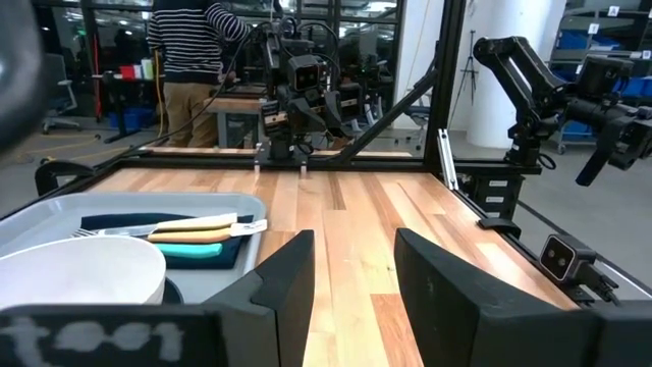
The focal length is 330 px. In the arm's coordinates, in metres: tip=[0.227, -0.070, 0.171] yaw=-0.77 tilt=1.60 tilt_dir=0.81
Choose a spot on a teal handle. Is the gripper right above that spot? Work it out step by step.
Teal handle: pixel (188, 251)
Where the gripper would land: below the picture
Gap right in the picture ~ -0.171 m
Gap up in the picture ~ 0.255 m
Picture right, in the arm's axes = (cos(yaw), sin(yaw)) = (cos(-0.77), sin(-0.77)) = (0.718, -0.696)
Picture up, in the arm's axes = (-sin(yaw), cos(yaw)) = (0.696, 0.718)
Move = gap right * picture right + gap up * picture up = -0.171 * (0.718, -0.696) + 0.255 * (0.696, 0.718) = (0.055, 0.302) m
Goal = tip + move = (0.227, -0.070) + (0.055, 0.302) = (0.282, 0.232) m
Distance to move = sqrt(0.055**2 + 0.302**2) = 0.307 m
Lined up (within 0.02 m)? 0.307 >= 0.02, so no
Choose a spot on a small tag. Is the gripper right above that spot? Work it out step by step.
Small tag: pixel (240, 228)
Where the gripper would land: below the picture
Gap right in the picture ~ -0.122 m
Gap up in the picture ~ 0.312 m
Picture right, in the arm's axes = (cos(yaw), sin(yaw)) = (cos(-0.77), sin(-0.77)) = (0.718, -0.696)
Picture up, in the arm's axes = (-sin(yaw), cos(yaw)) = (0.696, 0.718)
Move = gap right * picture right + gap up * picture up = -0.122 * (0.718, -0.696) + 0.312 * (0.696, 0.718) = (0.130, 0.309) m
Goal = tip + move = (0.227, -0.070) + (0.130, 0.309) = (0.357, 0.239) m
Distance to move = sqrt(0.130**2 + 0.309**2) = 0.335 m
Lined up (within 0.02 m)? 0.335 >= 0.02, so no
